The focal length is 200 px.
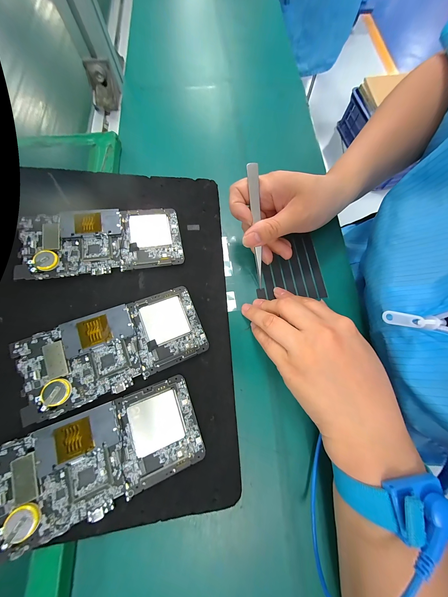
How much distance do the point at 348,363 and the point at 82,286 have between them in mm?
245

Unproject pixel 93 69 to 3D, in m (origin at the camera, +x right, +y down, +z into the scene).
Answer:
(-0.192, -0.337, 0.285)

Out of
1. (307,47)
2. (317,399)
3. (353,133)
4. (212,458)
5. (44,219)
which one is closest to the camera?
(317,399)

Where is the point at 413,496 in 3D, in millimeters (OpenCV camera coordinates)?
(105, 110, 110)

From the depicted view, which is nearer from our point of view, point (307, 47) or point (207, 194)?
point (207, 194)

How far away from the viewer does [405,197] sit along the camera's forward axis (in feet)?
0.665

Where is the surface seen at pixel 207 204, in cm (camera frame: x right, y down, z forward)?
(-2.2, -12.0, 24.8)

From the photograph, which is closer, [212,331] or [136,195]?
[212,331]

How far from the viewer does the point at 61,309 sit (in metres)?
0.184

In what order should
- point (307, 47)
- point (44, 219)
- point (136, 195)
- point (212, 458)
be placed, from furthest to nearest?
point (307, 47), point (136, 195), point (44, 219), point (212, 458)

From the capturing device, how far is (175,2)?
0.408 meters

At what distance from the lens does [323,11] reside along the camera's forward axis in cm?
67.7

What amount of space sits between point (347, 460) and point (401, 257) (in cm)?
17.6

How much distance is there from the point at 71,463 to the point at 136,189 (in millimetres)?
277

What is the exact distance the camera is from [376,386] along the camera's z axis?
0.466ft

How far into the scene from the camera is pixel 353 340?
15.0 cm

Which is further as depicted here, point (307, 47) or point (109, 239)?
point (307, 47)

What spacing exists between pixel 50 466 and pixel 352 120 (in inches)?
68.84

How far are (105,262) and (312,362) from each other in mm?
216

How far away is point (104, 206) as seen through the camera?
0.227m

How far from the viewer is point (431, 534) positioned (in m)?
0.105

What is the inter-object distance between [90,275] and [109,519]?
0.204 metres

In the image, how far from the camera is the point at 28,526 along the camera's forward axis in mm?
139
